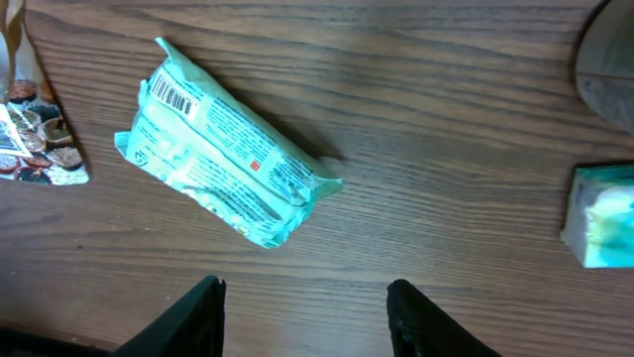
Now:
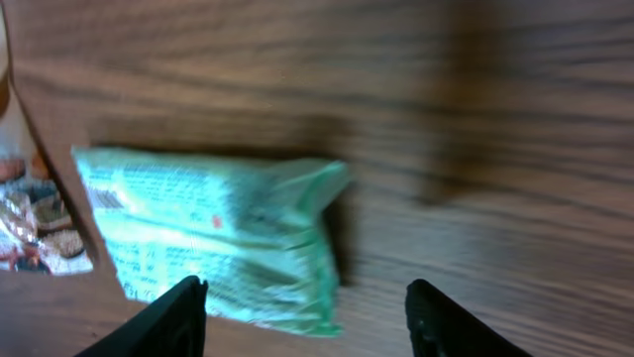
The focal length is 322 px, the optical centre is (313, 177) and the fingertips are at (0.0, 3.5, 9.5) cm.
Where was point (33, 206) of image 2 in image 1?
[42, 125]
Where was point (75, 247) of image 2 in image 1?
[76, 162]
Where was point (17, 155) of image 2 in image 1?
[30, 81]
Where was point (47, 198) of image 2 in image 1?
[53, 119]
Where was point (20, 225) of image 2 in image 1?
[32, 139]
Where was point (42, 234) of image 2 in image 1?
[49, 148]
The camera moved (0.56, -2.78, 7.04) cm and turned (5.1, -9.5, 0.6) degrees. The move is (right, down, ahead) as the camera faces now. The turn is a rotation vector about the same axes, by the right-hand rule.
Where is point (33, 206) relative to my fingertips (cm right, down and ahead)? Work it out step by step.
Same point in image 1: (42, 125)
Lens distortion: small
With the camera's turn undone = (42, 125) rotated by (-5.1, 9.5, -0.6) degrees = (124, 160)
Disparity in x = 124 - 33 = 91 px
Pixels from centre = 124 - 313 = -189 px
Depth = (focal length * move right - pixels from centre * move ahead) / disparity = (322 * 0.56 - (-189) * 7.04) / 91 = (180.32 - (-1330.56)) / 91 = 1510.88 / 91 = 16.6 cm
Right of the camera ~ -14.7 cm
Down from the camera ~ 1.6 cm
From the fingertips = (right, down, depth) - fingertips = (-14.7, 1.6, 16.6) - (0.0, 3.5, 9.5) = (-14.7, -1.9, 7.1) cm
Is that point where the fingertips would close? no
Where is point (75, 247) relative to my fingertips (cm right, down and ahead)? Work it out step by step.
Same point in image 1: (76, 162)
Lens distortion: small
With the camera's turn undone = (76, 162) rotated by (-5.1, 9.5, -0.6) degrees = (150, 193)
Disparity in x = 150 - 75 = 75 px
Pixels from centre = 150 - 313 = -163 px
Depth = (focal length * move right - pixels from centre * move ahead) / disparity = (322 * 0.56 - (-163) * 7.04) / 75 = (180.32 - (-1147.52)) / 75 = 1327.84 / 75 = 17.7 cm
Right of the camera ~ -13.3 cm
Down from the camera ~ 3.9 cm
From the fingertips = (right, down, depth) - fingertips = (-13.3, 3.9, 17.7) - (0.0, 3.5, 9.5) = (-13.3, 0.4, 8.2) cm
Is that point where the fingertips would close? no
